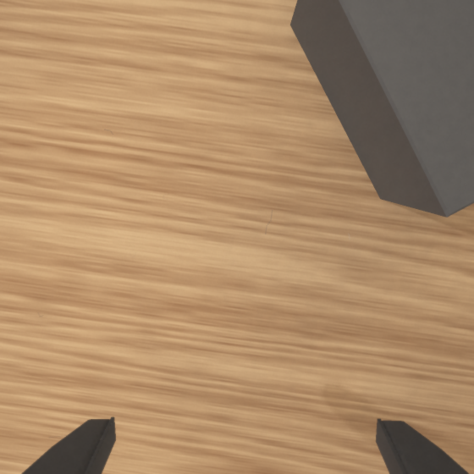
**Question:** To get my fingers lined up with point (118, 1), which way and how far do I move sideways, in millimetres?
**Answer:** left: 53 mm

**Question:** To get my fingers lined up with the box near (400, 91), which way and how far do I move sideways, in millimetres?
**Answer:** right: 43 mm

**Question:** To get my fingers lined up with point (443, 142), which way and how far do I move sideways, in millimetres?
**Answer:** right: 55 mm

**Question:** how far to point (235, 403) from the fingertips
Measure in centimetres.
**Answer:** 10.2 cm

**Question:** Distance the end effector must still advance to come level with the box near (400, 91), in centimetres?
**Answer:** 2.7 cm

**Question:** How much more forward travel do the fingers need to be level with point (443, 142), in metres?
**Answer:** 0.026 m

